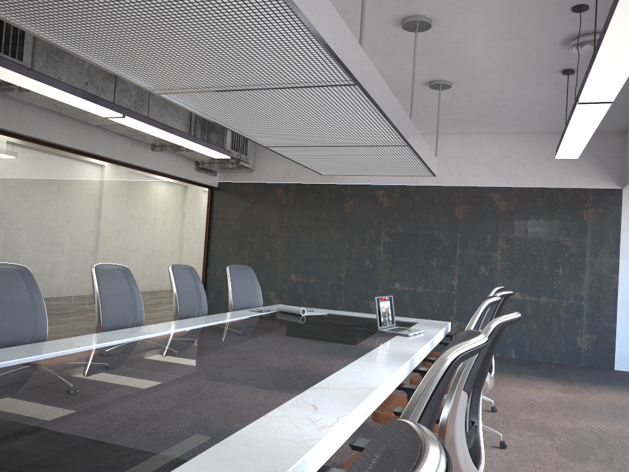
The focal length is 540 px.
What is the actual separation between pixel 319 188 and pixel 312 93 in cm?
591

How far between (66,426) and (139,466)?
415 mm

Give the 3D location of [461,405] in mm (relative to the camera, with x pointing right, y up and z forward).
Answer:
(523, -602, 1938)

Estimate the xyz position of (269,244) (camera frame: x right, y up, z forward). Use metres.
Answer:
(-0.78, -0.14, 9.48)

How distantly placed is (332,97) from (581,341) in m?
6.19

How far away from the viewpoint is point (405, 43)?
508 cm

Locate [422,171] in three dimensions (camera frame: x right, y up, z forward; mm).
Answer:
(1172, 705, 5922)

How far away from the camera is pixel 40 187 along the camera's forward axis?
636 centimetres

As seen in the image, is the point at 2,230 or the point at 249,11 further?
the point at 2,230

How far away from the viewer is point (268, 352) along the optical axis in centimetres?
319

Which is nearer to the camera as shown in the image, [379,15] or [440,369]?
[440,369]

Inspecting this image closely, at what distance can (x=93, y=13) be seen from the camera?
7.73ft

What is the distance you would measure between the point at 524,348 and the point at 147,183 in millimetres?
6114

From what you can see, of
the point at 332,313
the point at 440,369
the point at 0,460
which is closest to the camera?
the point at 440,369

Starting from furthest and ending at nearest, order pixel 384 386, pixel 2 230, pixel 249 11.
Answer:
pixel 2 230 → pixel 384 386 → pixel 249 11

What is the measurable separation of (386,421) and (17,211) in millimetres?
4950

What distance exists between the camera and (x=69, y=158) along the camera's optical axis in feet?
22.1

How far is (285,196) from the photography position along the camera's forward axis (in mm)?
9431

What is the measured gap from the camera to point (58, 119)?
6388 millimetres

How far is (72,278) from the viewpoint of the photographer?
6.89m

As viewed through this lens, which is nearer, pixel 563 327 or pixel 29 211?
pixel 29 211

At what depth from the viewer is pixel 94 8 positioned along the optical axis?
231 centimetres

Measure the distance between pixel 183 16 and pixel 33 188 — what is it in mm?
4764
